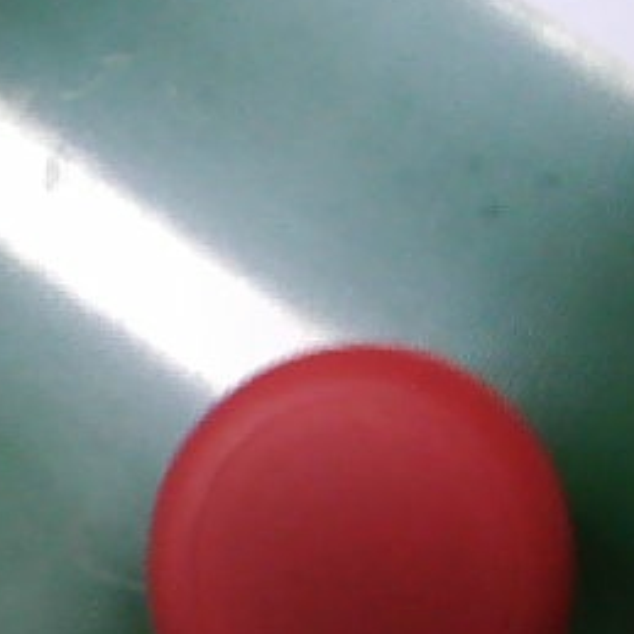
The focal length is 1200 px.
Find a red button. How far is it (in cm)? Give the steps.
Position in the image: (361, 561)
Edges: (150, 571), (571, 571)
Size in pixels = 571 - 150 = 421 px
True size ≈ 4.2 cm
Distance from the camera = focal length × true size / size in pixels = 1200 × 4.2 / 421 = 12.0 cm
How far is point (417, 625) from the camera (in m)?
0.114
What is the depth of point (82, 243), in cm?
18.5
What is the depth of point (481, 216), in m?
0.183
